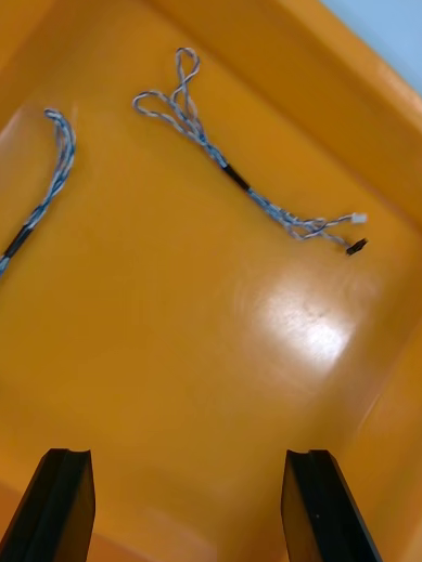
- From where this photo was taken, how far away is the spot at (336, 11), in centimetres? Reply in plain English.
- Along the camera's viewing axis, the spot at (336, 11) is 27.0 centimetres out.
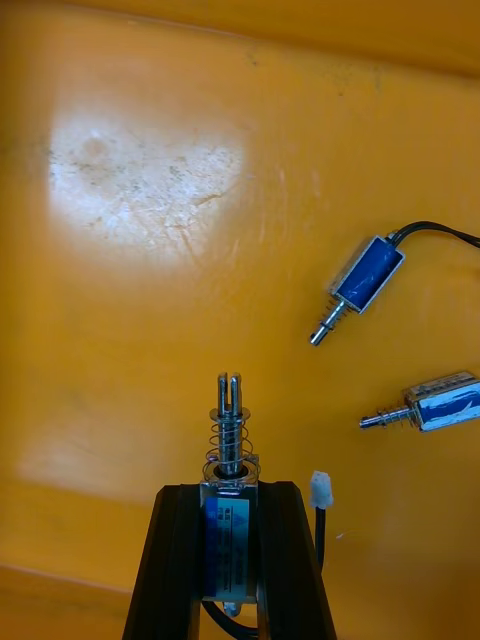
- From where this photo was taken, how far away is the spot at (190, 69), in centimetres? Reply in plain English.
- Along the camera's viewing axis, the spot at (190, 69) is 16.4 centimetres out.
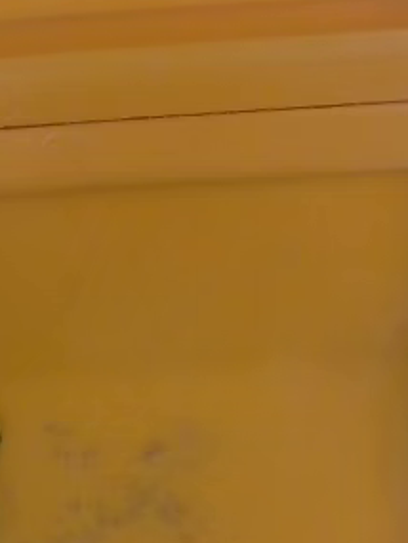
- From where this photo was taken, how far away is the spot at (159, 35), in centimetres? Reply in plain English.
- Along the camera's viewing axis, the spot at (159, 35) is 18.3 centimetres out.
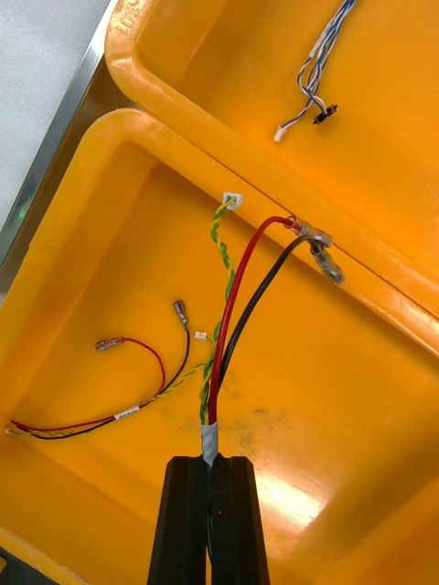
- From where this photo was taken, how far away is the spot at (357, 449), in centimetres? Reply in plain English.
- Along the camera's viewing axis, the spot at (357, 449) is 27.4 centimetres out.
